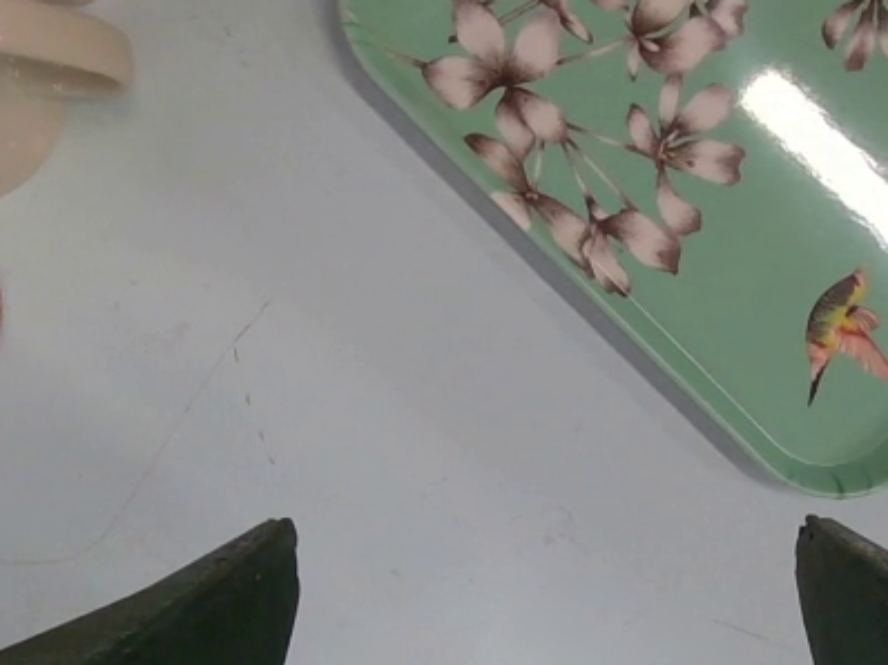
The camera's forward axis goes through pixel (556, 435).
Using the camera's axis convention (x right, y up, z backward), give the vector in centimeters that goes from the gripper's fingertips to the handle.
(-15.7, 14.8, -14.2)
